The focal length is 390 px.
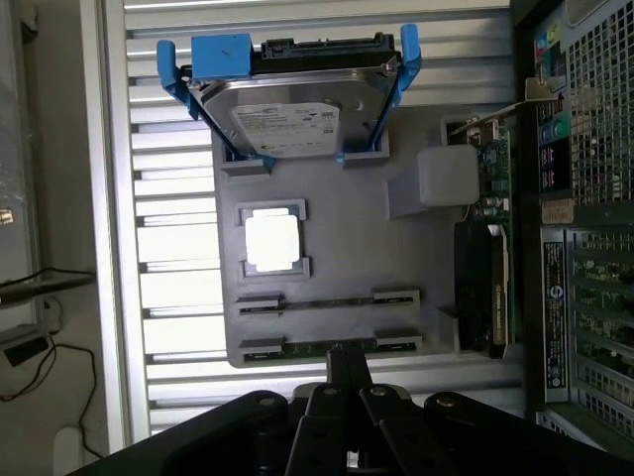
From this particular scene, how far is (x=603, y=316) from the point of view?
10.73 inches

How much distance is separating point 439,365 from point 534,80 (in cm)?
23.0

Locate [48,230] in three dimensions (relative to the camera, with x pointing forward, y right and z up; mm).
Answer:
(1165, -810, 36)

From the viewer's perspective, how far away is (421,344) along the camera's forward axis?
0.30m

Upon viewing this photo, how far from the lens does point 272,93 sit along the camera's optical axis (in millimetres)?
189

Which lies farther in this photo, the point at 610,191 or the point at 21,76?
the point at 21,76

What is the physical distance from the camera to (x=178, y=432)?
85mm

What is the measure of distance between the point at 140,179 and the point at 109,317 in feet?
0.40

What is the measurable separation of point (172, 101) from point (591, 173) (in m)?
0.32

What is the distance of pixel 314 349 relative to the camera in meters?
0.32

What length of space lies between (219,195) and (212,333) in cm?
11.8

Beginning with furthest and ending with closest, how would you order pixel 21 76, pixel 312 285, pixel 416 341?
pixel 21 76 → pixel 312 285 → pixel 416 341

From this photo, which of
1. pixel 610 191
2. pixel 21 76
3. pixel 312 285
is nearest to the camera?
pixel 610 191

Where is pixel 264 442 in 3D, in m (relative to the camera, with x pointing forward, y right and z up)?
(0.095, -0.013, -0.049)

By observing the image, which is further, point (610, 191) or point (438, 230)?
point (438, 230)

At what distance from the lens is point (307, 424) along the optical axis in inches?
3.45

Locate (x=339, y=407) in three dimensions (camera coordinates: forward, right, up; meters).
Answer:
(0.098, 0.006, -0.042)

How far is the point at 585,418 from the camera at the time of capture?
0.29 m

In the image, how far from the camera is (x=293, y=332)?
0.33 meters

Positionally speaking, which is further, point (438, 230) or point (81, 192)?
point (81, 192)

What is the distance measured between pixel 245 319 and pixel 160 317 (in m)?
0.09

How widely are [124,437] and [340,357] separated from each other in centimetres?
29.2

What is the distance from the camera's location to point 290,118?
0.734 feet
